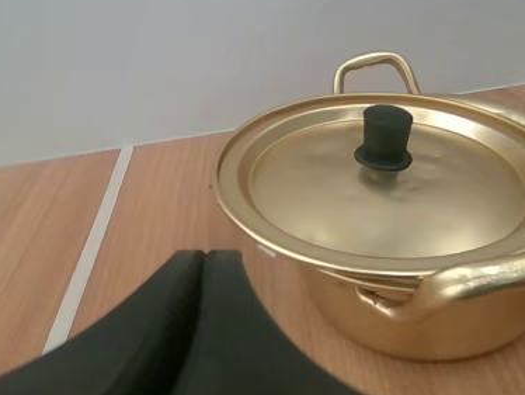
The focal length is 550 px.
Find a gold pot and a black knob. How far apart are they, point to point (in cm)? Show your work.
Gold pot: pixel (431, 215), depth ≈ 23.5 cm
Black knob: pixel (388, 122), depth ≈ 25.6 cm
Offset across the image ≈ 4.3 cm
Depth offset = 25.6 − 23.5 = 2.1 cm
Total distance = √(offset across the image² + depth offset²) = √(4.3² + 2.1²) = 4.8 cm
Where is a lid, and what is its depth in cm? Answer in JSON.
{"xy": [360, 183], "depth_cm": 26.3}
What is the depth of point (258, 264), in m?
0.335
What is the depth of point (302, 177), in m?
0.281
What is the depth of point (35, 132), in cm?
49.5
